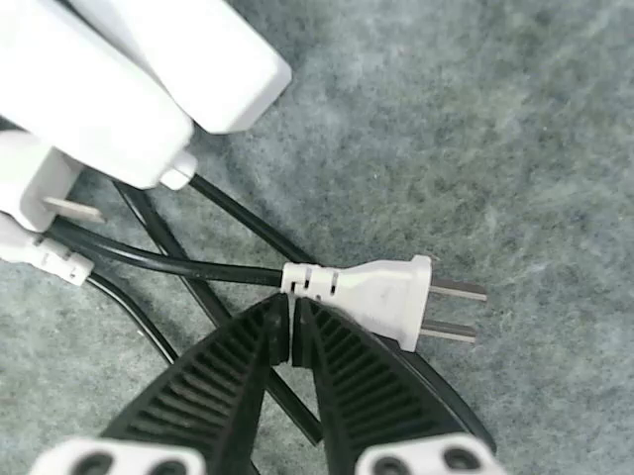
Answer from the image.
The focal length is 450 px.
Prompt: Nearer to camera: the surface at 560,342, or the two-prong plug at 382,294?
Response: two-prong plug at 382,294

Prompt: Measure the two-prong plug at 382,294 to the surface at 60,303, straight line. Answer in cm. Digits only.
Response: 9.3

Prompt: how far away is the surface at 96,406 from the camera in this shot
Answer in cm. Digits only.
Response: 13.9

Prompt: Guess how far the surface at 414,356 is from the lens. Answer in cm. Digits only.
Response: 13.5

